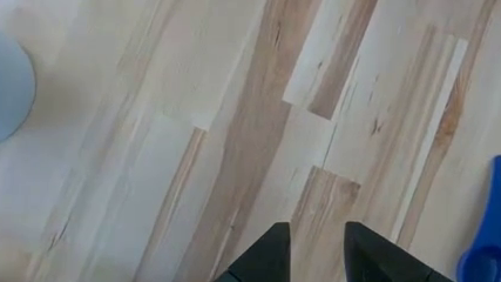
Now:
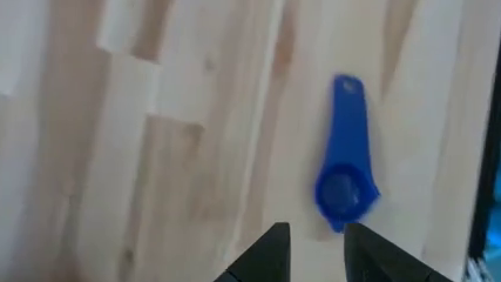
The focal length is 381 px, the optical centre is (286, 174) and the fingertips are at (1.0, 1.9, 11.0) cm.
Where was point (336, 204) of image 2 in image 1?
out of view
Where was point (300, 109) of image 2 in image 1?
[456, 184]
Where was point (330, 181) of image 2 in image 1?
[476, 262]
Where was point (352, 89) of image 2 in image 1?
out of view
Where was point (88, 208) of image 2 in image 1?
[244, 241]
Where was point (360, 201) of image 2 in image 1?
out of view
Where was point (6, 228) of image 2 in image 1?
[177, 246]
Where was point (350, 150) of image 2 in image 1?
out of view
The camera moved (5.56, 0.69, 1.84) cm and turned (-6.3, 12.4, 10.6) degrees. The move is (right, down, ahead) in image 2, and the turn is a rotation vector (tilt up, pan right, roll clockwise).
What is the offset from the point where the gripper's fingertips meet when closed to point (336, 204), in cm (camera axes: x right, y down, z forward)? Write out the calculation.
In image 1: out of view, so can't triangulate
Depth ≈ 32.1 cm
Right of the camera = (x - centre x) · depth / focal length = (336 - 286) · 32.1 / 381 = 4.2 cm
Down from the camera = (y - centre y) · depth / focal length = (204 - 174) · 32.1 / 381 = 2.5 cm
Offset = (right, down, depth) - fingertips = (4.2, 2.5, 32.1) - (1.0, 1.9, 11.0) = (3.2, 0.6, 21.1) cm
Between the fingers? no
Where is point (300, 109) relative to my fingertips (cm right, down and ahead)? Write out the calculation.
In image 1: (456, 184)
Lens distortion: small
Corrected for the turn = (456, 184) rotated by (6.3, -12.4, -10.6) degrees = (361, 121)
Disparity in x = 361 - 300 = 61 px
Pixels from centre = 361 - 286 = 75 px
Depth = (focal length · move right - pixels from centre · move ahead) / disparity = (381 · 5.56 - 75 · 1.84) / 61 = (2118.36 - 138) / 61 = 1980.36 / 61 = 32.5 cm
Right of the camera = (x - centre x) · depth / focal length = (300 - 286) · 32.5 / 381 = 1.2 cm
Down from the camera = (y - centre y) · depth / focal length = (109 - 174) · 32.5 / 381 = -5.5 cm
Offset = (right, down, depth) - fingertips = (1.2, -5.5, 32.5) - (1.0, 1.9, 11.0) = (0.2, -7.4, 21.5) cm
Between the fingers? no
